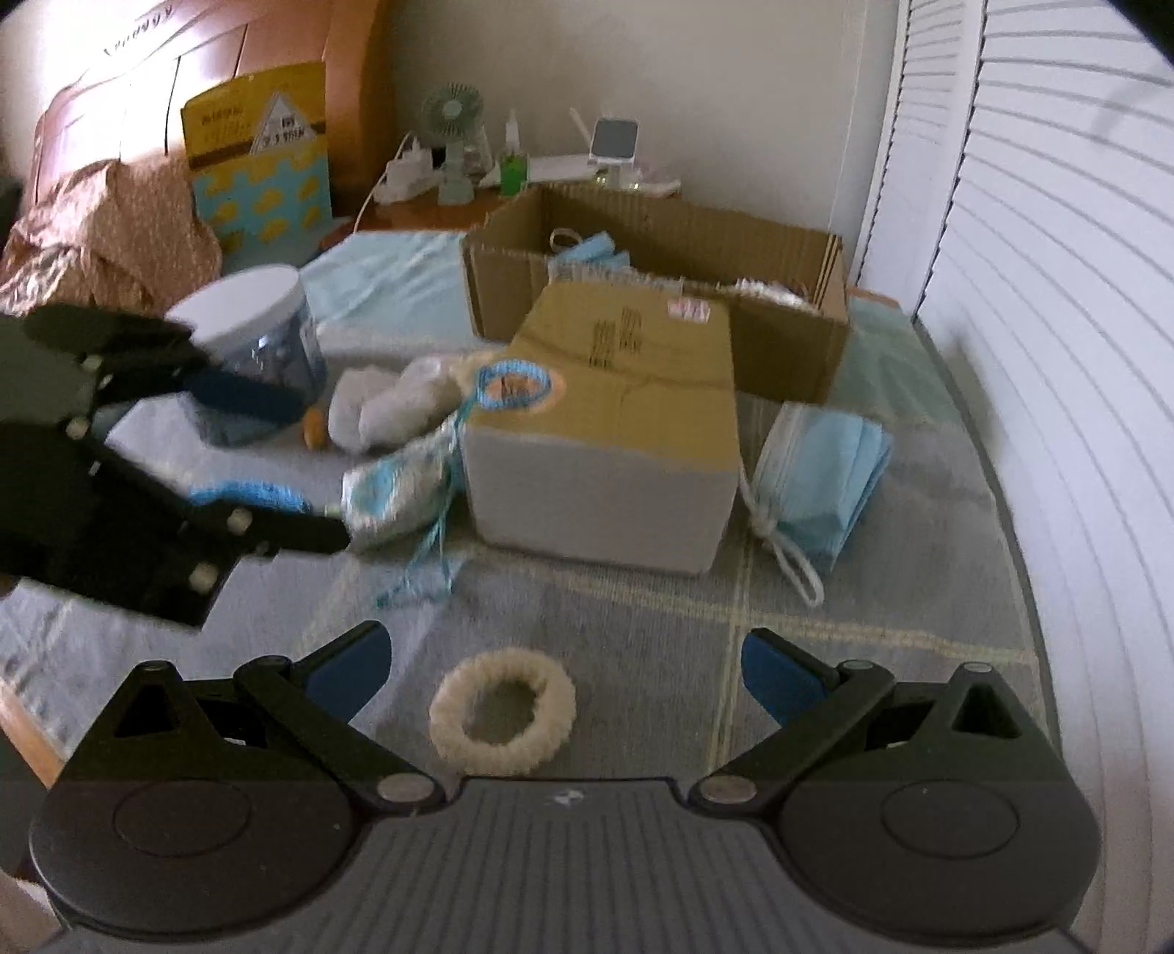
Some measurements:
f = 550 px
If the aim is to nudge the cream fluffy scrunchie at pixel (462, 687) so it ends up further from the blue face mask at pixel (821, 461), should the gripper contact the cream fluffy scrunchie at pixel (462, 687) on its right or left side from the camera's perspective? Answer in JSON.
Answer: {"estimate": "right"}
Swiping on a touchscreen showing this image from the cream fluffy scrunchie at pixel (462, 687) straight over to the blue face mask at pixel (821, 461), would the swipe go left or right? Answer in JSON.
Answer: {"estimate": "right"}
